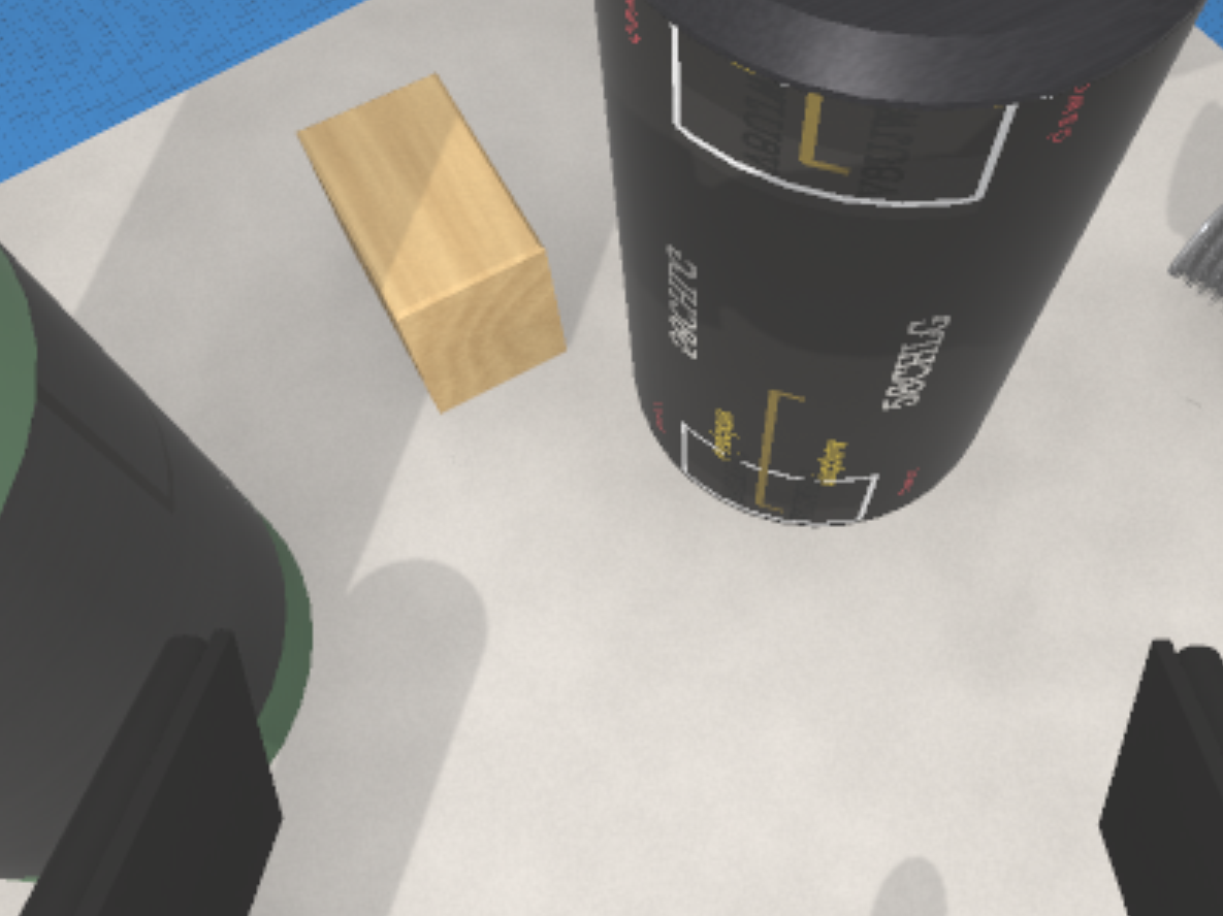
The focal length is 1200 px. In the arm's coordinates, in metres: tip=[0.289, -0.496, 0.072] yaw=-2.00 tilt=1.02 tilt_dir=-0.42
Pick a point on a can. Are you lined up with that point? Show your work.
Can: at (874, 97)
Where the gripper would land if lowered straight down: (694, 847)
Offset right in the image ≈ 0.015 m
Offset up in the image ≈ 0.053 m
Image right, in the arm's axes = (cos(yaw), sin(yaw)) = (cos(-2.00), sin(-2.00)) = (-0.416, -0.909)
Image up, in the arm's axes = (-sin(yaw), cos(yaw)) = (0.909, -0.416)
Move = offset right × image right + offset up × image up = 0.015 × (-0.416, -0.909) + 0.053 × (0.909, -0.416) = (0.042, -0.036) m
New position = tip + move = (0.289, -0.496) + (0.042, -0.036) = (0.331, -0.532) m
Length of the move = √(0.042² + (-0.036)²) = 0.055 m
Lined up (within 0.02 m)? 0.055 ≥ 0.02, so no
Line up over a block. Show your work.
Block: at (438, 239)
Where the gripper would land if lowered straight down: (694, 847)
Offset right in the image ≈ -0.043 m
Offset up in the image ≈ 0.089 m
Image right, in the arm's axes = (cos(yaw), sin(yaw)) = (cos(-2.00), sin(-2.00)) = (-0.416, -0.909)
Image up, in the arm's axes = (-sin(yaw), cos(yaw)) = (0.909, -0.416)
Move = offset right × image right + offset up × image up = -0.043 × (-0.416, -0.909) + 0.089 × (0.909, -0.416) = (0.099, 0.002) m
New position = tip + move = (0.289, -0.496) + (0.099, 0.002) = (0.388, -0.494) m
Length of the move = √(0.099² + 0.002²) = 0.099 m
Lined up before the move (within 0.02 m)? 0.099 ≥ 0.02, so no
